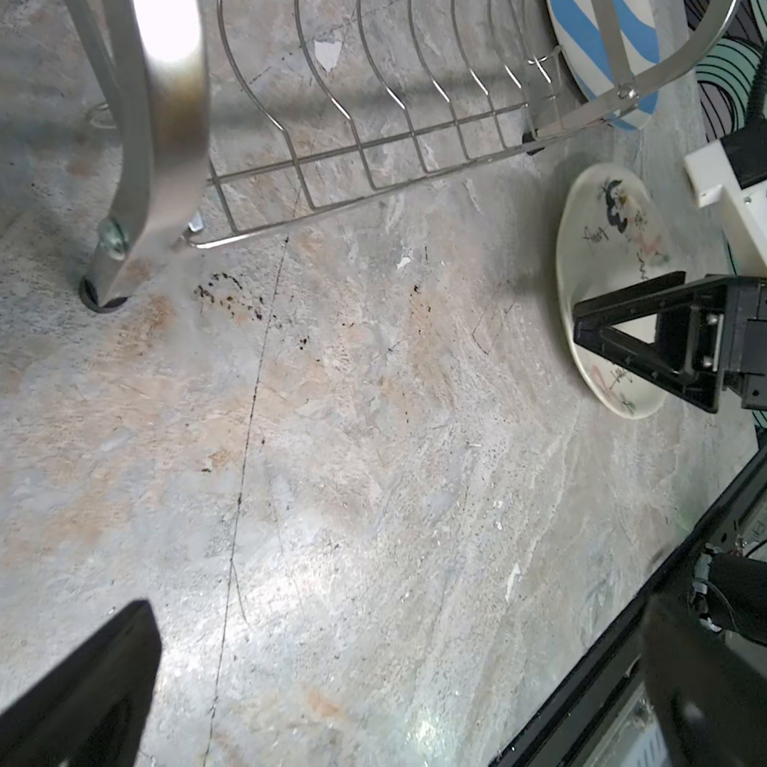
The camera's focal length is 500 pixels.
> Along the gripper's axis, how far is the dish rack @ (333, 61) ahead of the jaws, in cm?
Still 24.3 cm.
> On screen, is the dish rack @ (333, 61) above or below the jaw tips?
In the photo, the dish rack @ (333, 61) is above the jaw tips.
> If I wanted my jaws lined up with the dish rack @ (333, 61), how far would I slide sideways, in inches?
About 1.3 in to the left.
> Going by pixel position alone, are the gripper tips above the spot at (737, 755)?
Yes.
